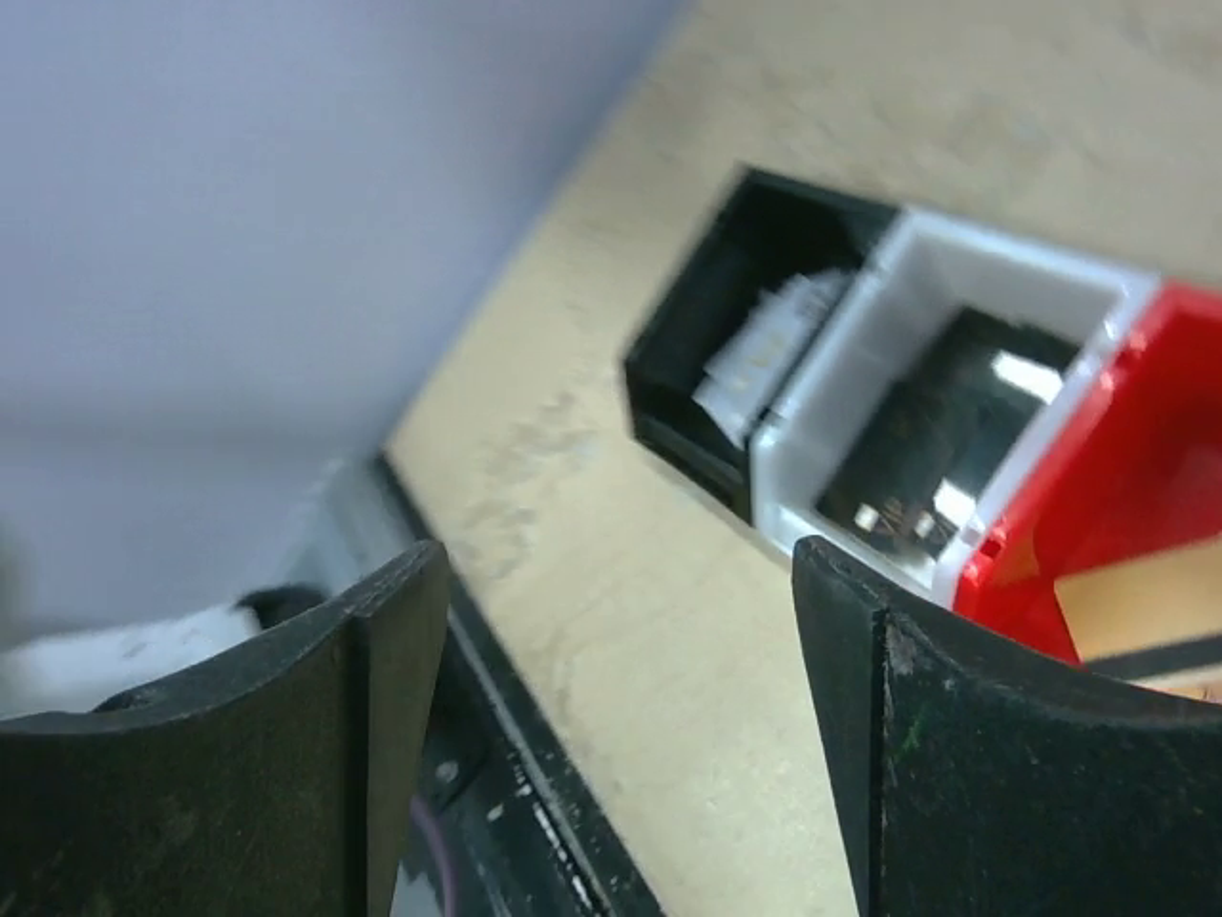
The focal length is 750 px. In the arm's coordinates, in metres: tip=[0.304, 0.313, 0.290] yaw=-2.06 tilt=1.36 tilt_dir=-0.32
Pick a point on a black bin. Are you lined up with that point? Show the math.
Black bin: pixel (736, 306)
Where the gripper would land, going straight down: (989, 689)
Error right in the image ≈ -0.101 m
Error up in the image ≈ 0.242 m
Image right, in the arm's axes = (cos(yaw), sin(yaw)) = (cos(-2.06), sin(-2.06)) = (-0.470, -0.883)
Image up, in the arm's axes = (-sin(yaw), cos(yaw)) = (0.883, -0.470)
Move = error right · image right + error up · image up = -0.101 · (-0.470, -0.883) + 0.242 · (0.883, -0.470) = (0.261, -0.025) m
Target = tip + move = (0.304, 0.313) + (0.261, -0.025) = (0.565, 0.288) m
Distance to move = √(0.261² + (-0.025)²) = 0.262 m
Lined up (within 0.02 m)? 0.262 ≥ 0.02, so no
